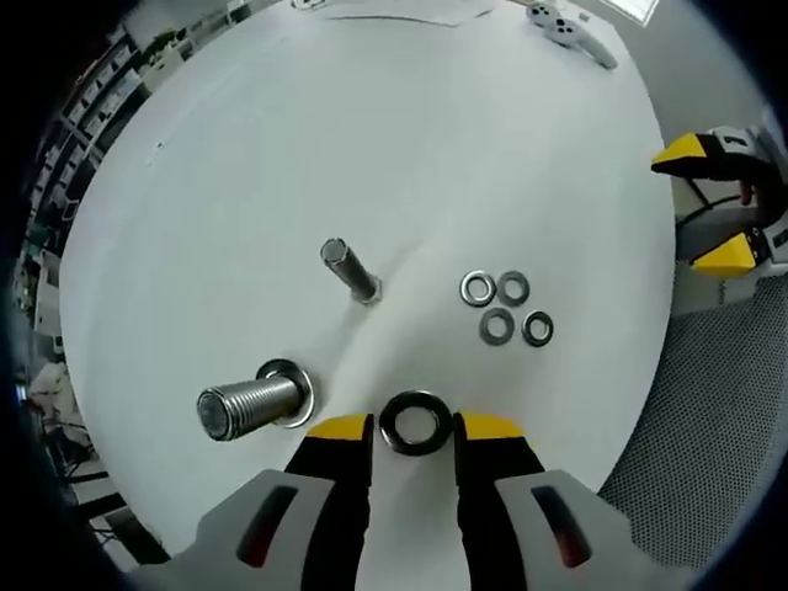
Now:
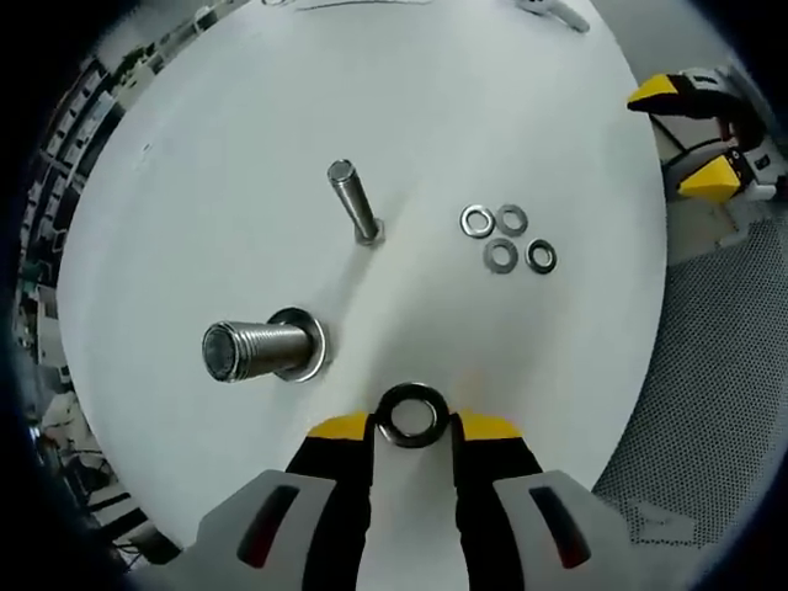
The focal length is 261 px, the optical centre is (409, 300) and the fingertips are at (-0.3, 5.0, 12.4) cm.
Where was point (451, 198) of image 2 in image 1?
[453, 260]
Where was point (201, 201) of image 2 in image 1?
[204, 222]
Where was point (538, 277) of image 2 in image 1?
[533, 349]
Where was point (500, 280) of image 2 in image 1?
[494, 350]
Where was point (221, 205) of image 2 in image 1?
[223, 231]
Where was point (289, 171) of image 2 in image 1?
[293, 210]
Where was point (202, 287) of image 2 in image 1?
[199, 315]
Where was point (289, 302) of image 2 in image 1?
[280, 352]
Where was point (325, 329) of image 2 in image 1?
[315, 382]
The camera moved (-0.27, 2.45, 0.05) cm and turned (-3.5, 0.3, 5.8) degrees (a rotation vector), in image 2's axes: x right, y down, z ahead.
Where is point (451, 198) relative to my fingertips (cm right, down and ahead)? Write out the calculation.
Same point in image 1: (453, 260)
Lens distortion: too large to triangulate
Estimated depth ≈ 13.6 cm
Right of the camera ≈ 2.3 cm
Down from the camera ≈ -5.6 cm
From the fingertips = (right, down, depth) - fingertips = (2.3, -5.6, 13.6) - (-0.3, 5.0, 12.4) = (2.6, -10.6, 1.2) cm
Would the fingertips close on that exact spot? no
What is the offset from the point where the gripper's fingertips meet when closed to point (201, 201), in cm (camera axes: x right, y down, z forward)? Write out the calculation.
Same point in image 1: (204, 222)
Lens distortion: too large to triangulate
Estimated depth ≈ 14.3 cm
Right of the camera ≈ -16.1 cm
Down from the camera ≈ -7.7 cm
From the fingertips = (right, down, depth) - fingertips = (-16.1, -7.7, 14.3) - (-0.3, 5.0, 12.4) = (-15.8, -12.7, 1.9) cm
Would the fingertips close on that exact spot? no
